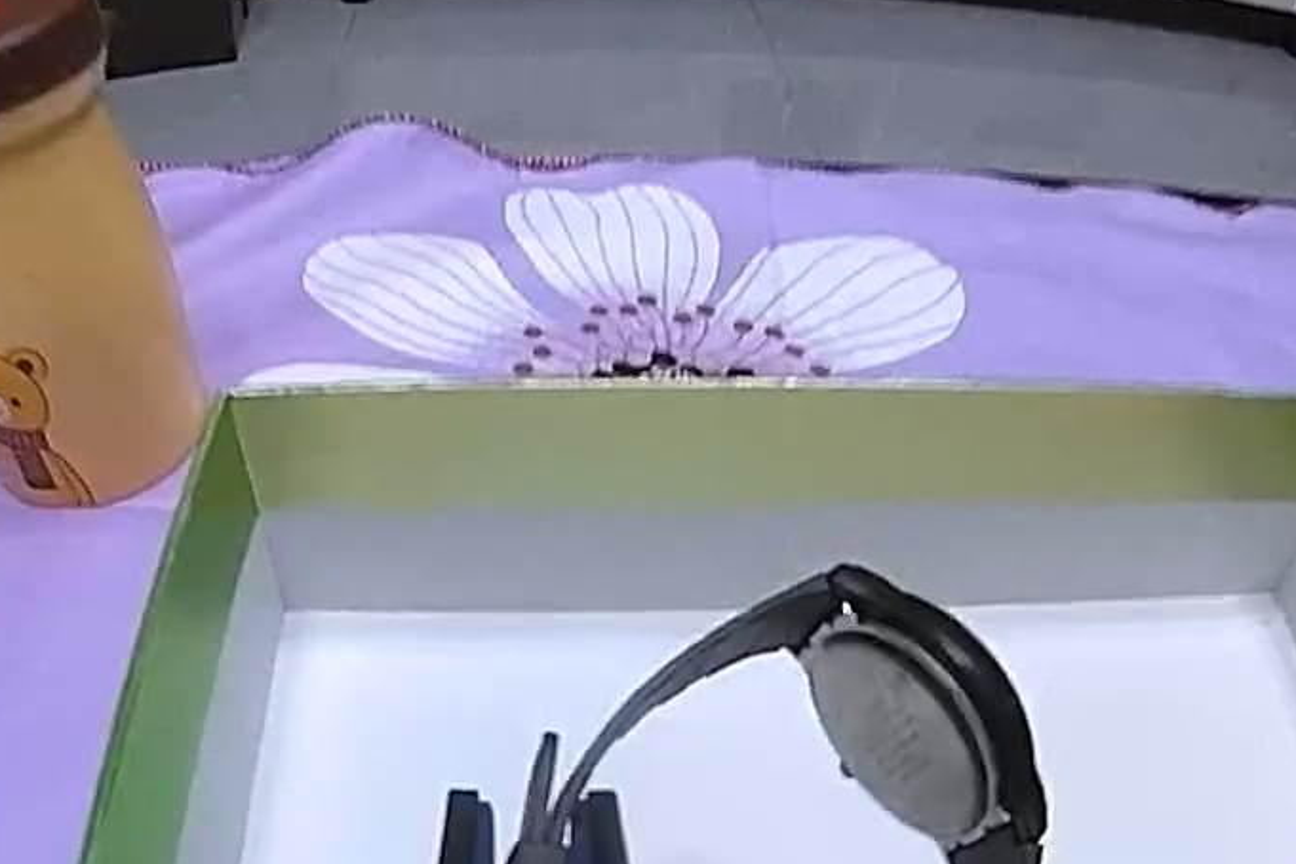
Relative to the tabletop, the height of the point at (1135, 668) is 0.0 centimeters.
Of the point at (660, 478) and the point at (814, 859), the point at (814, 859) is lower.
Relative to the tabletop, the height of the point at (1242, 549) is 2.4 centimeters.
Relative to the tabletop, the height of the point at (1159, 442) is 6.0 centimeters.
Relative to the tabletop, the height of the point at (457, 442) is 5.9 centimeters.
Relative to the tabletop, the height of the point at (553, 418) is 6.5 centimeters.
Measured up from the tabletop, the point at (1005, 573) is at 1.7 centimeters.
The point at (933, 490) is 4.5 centimeters above the tabletop.
